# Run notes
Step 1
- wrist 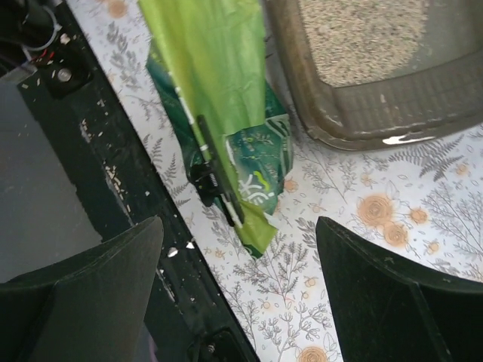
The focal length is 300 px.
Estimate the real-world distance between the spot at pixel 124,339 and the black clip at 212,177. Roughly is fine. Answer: My estimate is 15 centimeters.
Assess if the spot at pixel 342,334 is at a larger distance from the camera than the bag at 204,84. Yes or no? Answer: no
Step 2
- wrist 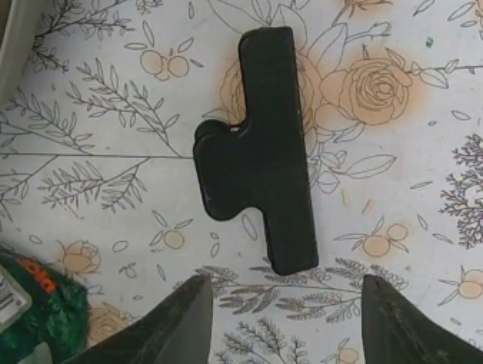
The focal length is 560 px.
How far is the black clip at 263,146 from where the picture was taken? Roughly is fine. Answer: It's 22 centimeters away.
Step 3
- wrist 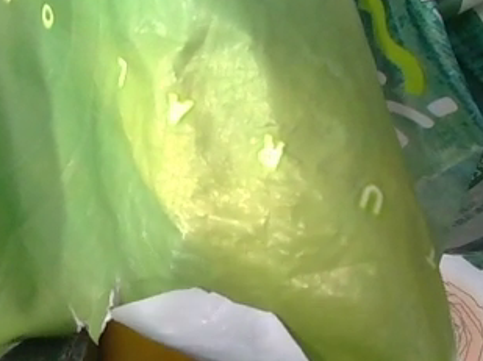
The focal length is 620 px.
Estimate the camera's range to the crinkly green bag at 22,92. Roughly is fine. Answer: Around 10 centimeters.
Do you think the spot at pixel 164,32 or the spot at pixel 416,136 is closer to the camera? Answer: Looks like the spot at pixel 164,32.
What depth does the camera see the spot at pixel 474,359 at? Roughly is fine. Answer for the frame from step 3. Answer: Depth: 21 centimeters.
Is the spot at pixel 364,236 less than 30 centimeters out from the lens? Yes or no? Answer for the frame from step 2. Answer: yes
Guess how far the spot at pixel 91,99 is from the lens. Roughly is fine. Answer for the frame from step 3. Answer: 10 centimeters, roughly.
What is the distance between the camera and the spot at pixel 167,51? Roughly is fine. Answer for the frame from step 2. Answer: Roughly 22 centimeters from the viewpoint.
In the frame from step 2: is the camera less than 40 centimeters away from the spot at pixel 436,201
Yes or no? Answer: yes
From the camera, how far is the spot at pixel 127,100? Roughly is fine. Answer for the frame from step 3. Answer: Maybe 9 centimeters.
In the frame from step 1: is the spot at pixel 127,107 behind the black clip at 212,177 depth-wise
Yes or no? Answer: yes
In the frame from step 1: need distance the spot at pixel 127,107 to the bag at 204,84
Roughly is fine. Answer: Approximately 21 centimeters.
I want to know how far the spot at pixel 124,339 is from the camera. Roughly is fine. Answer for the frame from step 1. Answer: I'd say 10 centimeters.
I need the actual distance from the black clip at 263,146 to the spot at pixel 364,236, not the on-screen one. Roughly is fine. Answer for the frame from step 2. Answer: About 6 centimeters, straight-line.
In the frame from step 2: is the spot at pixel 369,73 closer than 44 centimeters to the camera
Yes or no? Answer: yes
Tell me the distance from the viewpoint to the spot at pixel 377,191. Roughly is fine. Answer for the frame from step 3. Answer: It's about 8 centimeters away.
